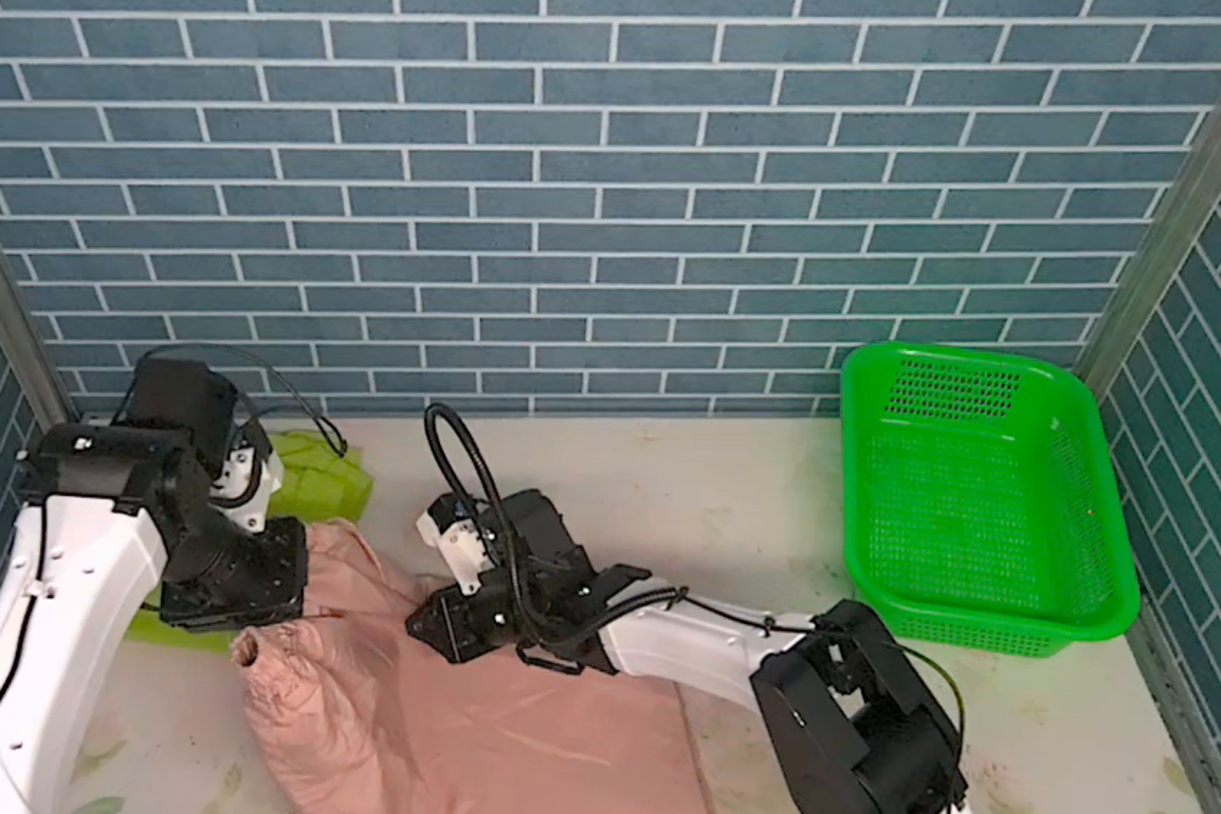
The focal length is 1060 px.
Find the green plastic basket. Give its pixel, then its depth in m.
(984, 492), 1.182 m
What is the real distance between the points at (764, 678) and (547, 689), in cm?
39.7
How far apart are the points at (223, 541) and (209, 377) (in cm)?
10.5
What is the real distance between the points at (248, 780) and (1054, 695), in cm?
76.4
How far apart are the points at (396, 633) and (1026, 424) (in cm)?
73.7
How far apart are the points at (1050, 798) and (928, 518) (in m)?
0.32
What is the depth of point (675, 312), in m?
1.17
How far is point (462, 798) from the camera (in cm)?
91.5
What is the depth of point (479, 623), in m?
0.93
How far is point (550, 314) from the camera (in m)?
1.18
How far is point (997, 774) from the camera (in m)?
0.96
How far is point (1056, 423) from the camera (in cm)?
117.3
